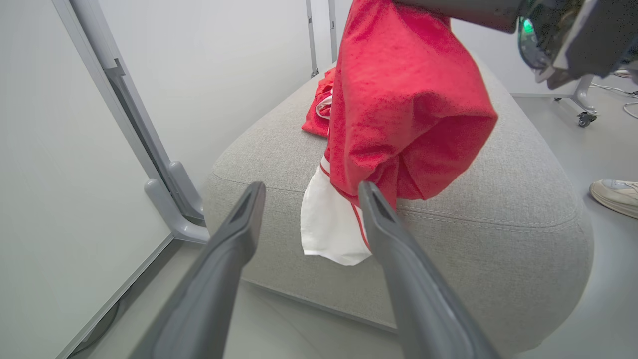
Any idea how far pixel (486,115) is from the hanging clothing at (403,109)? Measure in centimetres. ~4.5 cm
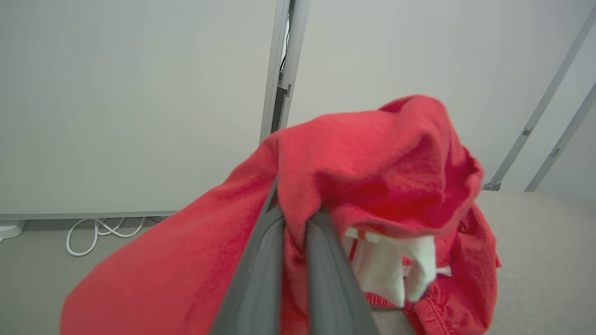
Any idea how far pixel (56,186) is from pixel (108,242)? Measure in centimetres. ~20.5 cm
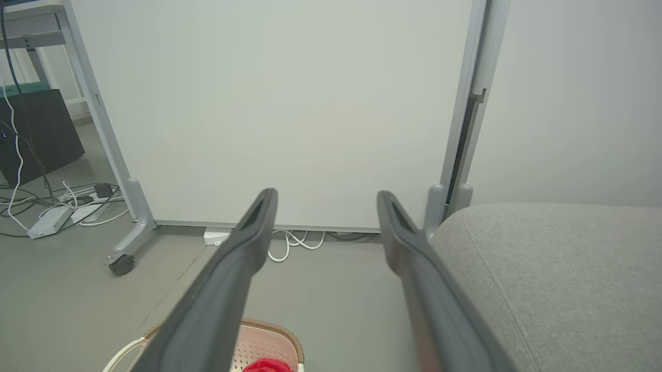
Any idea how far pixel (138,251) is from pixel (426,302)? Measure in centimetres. ~106.0 cm
